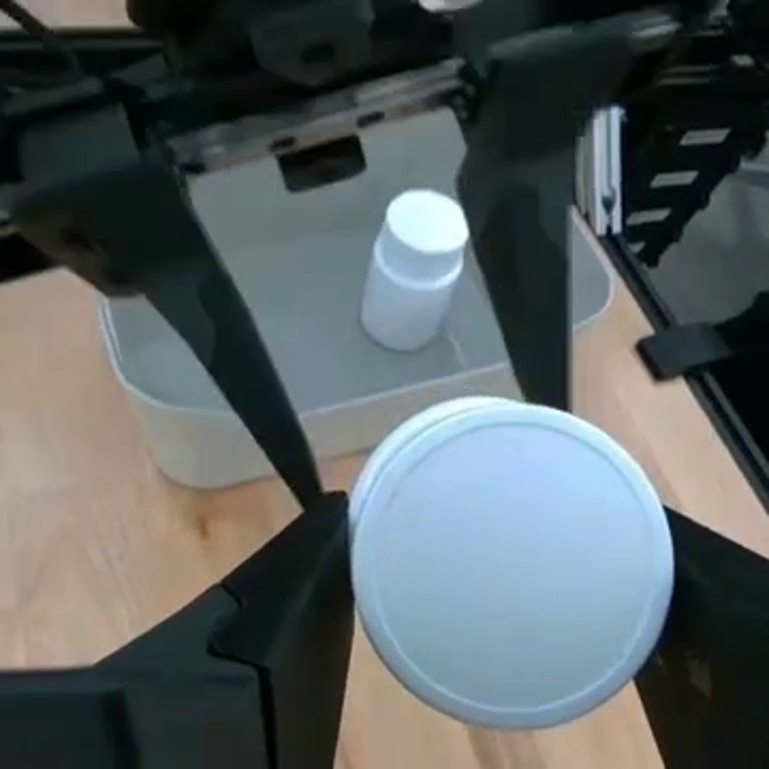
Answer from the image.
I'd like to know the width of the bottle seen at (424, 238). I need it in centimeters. around 3.7 cm
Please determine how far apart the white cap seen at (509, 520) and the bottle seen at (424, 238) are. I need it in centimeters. around 21.7 cm
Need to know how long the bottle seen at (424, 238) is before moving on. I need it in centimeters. around 7.4 cm
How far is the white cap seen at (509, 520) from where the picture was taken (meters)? around 0.076 m
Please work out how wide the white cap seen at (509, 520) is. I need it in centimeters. around 3.7 cm
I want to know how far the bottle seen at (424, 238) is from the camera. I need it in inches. around 11.0 in
